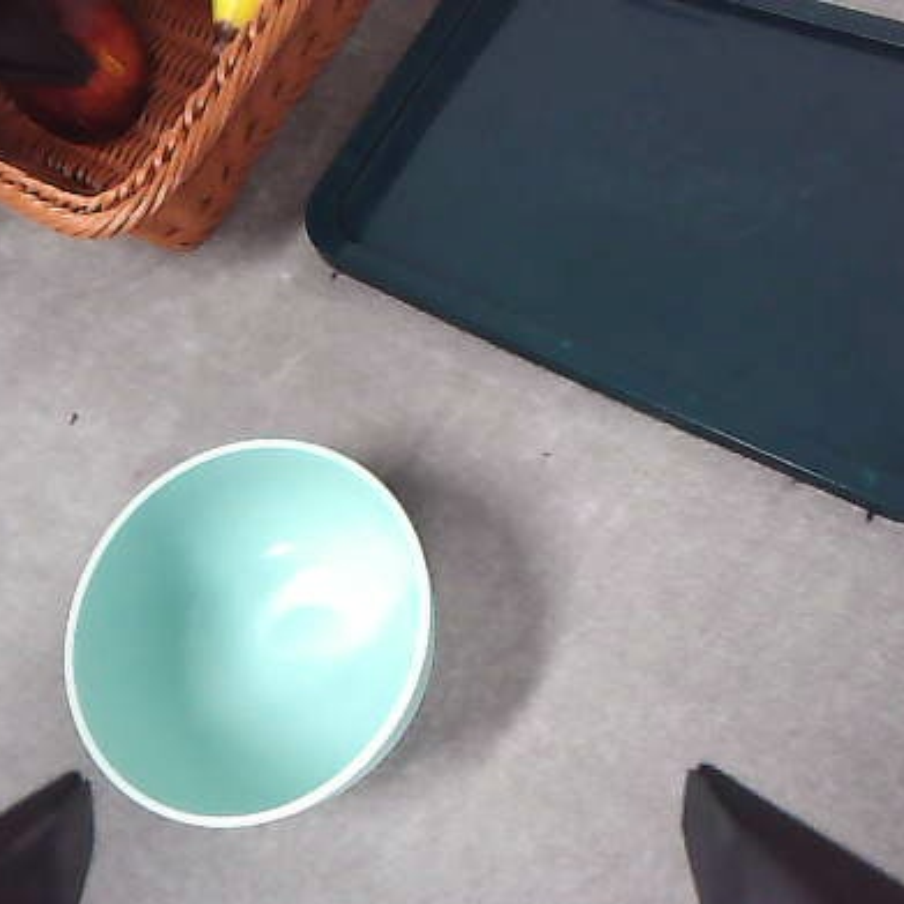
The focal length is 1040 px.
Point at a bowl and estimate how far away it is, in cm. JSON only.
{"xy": [250, 632], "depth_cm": 36.4}
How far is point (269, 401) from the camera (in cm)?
40.3
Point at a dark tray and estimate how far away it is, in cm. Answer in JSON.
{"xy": [741, 232], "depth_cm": 36.0}
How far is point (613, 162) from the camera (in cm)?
38.5
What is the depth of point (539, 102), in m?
0.403
